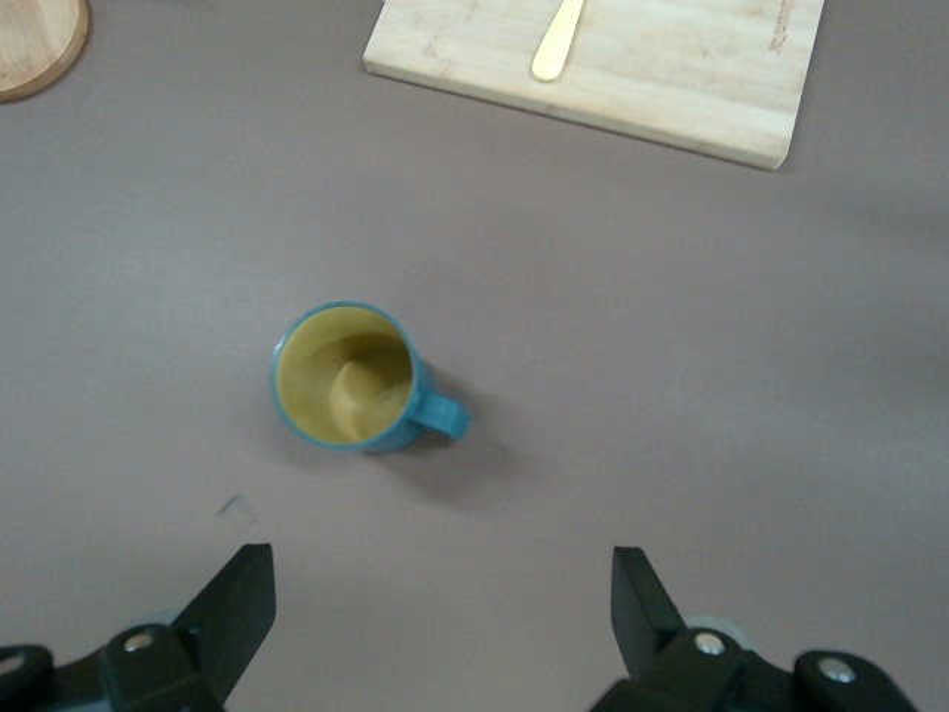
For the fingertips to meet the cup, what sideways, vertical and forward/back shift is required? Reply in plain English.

To get to the cup: 80 millimeters to the left, 27 millimeters up and 244 millimeters forward.

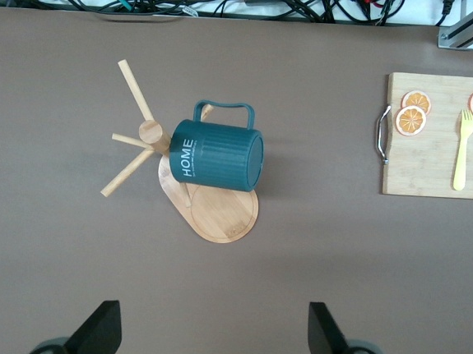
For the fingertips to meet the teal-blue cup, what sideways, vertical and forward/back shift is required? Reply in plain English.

To get to the teal-blue cup: 13 millimeters to the left, 95 millimeters up and 206 millimeters forward.

